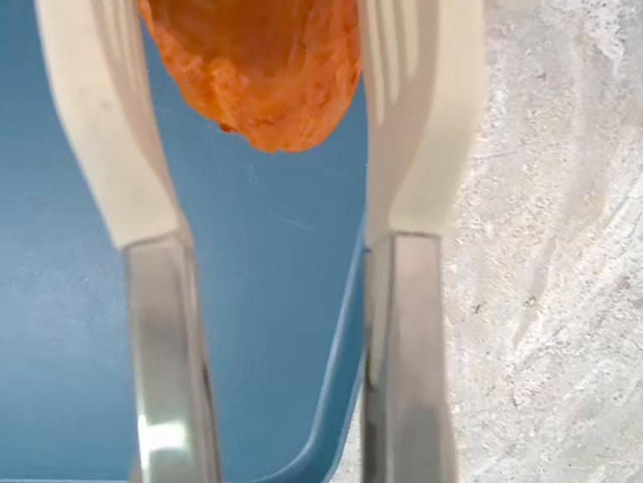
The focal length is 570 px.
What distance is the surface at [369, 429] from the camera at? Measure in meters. 0.072
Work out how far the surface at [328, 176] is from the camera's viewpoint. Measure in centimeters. 19.3
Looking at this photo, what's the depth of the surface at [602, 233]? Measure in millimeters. 233
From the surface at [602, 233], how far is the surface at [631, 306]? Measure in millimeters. 38
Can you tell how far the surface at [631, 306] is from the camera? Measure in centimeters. 25.1
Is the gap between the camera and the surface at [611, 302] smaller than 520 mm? Yes
